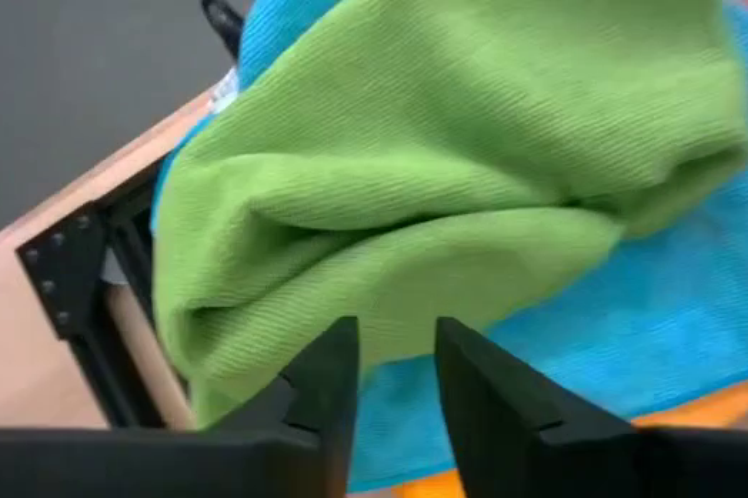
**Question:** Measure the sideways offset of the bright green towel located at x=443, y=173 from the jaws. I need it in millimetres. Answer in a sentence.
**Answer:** The lateral move that lines the hand up with the bright green towel located at x=443, y=173 is 20 millimetres right.

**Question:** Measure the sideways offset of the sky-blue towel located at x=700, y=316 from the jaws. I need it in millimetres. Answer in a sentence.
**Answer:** The lateral move that lines the hand up with the sky-blue towel located at x=700, y=316 is 131 millimetres right.

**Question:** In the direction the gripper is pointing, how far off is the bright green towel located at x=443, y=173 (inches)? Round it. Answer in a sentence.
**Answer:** Moving straight along its axis, the tool tip reaches the level of the bright green towel located at x=443, y=173 after 3 inches.

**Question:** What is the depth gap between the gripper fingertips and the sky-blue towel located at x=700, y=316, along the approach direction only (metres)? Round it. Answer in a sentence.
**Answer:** Only counting the approach direction, the sky-blue towel located at x=700, y=316 is forward of the fingertip plane by 0.07 metres.

